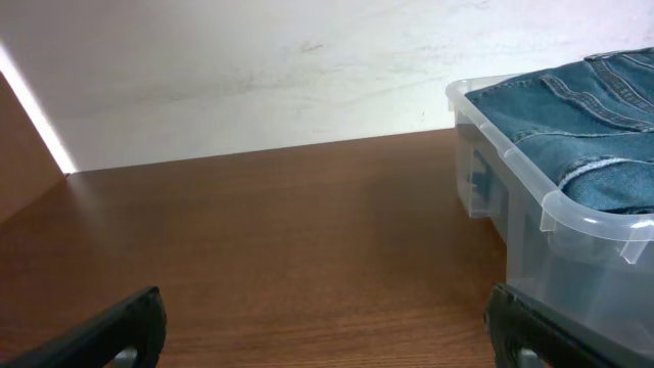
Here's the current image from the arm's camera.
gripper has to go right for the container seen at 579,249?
Yes.

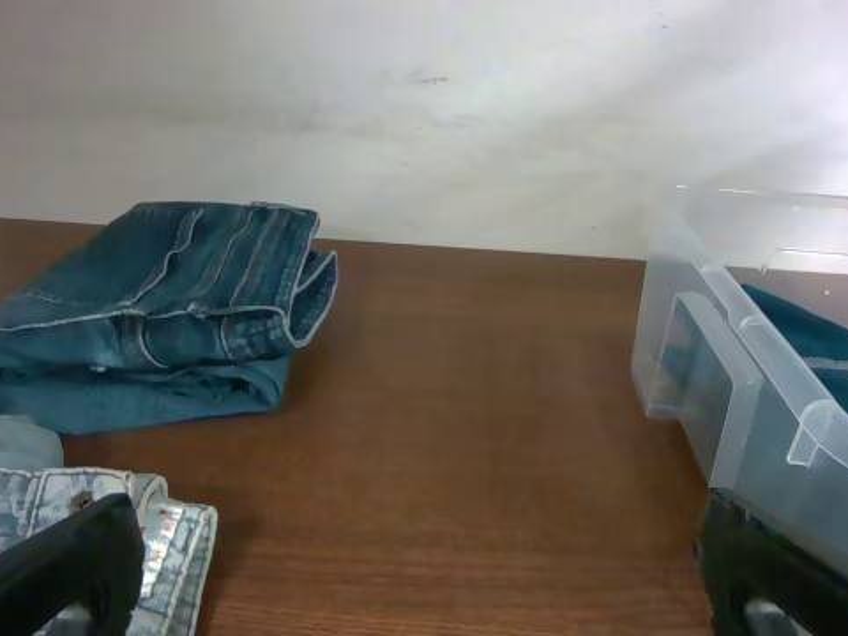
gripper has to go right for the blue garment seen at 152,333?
No.

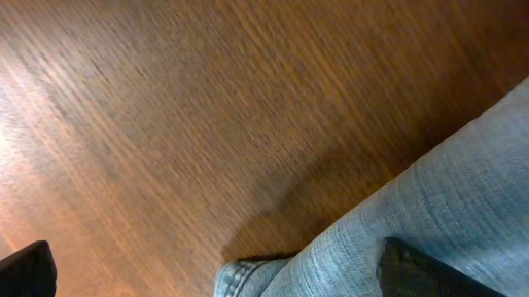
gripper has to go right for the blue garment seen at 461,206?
Yes.

